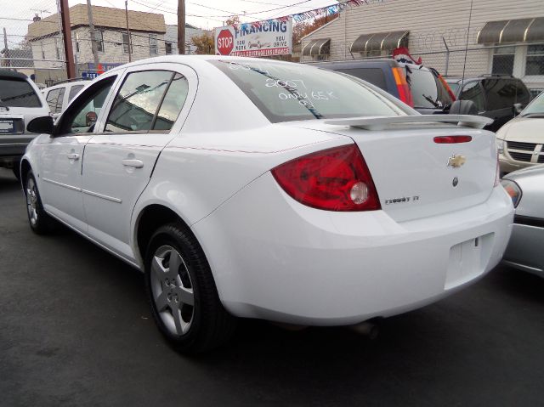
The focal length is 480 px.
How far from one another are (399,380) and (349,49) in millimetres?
20732

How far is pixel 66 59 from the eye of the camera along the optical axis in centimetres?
1409

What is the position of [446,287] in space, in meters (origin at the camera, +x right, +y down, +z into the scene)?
(0.81, 0.39, 2.20)

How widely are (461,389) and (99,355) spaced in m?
1.91

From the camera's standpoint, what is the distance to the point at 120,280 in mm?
3715

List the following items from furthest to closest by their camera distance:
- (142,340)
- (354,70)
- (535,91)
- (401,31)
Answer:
(401,31), (535,91), (354,70), (142,340)

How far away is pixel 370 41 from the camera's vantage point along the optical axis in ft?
67.5

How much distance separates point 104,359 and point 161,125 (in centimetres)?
135

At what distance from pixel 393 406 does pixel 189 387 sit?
98 centimetres

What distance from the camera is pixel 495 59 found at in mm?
17688

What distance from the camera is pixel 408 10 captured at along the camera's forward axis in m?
19.9

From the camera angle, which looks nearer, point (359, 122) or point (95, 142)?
point (359, 122)

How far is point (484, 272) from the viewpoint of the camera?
96.7 inches

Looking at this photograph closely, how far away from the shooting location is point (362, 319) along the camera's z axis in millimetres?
2025

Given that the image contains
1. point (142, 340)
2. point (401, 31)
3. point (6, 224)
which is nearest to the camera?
point (142, 340)

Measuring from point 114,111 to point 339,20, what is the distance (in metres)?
21.2

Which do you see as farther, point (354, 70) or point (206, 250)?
point (354, 70)

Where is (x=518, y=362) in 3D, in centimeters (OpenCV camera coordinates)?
(133, 85, 256)

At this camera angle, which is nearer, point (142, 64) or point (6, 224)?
point (142, 64)

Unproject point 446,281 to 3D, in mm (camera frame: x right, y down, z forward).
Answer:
(807, 362, 2199)

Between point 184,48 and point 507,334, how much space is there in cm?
1640

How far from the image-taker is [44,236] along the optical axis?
4.94 m

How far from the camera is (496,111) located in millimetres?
9266
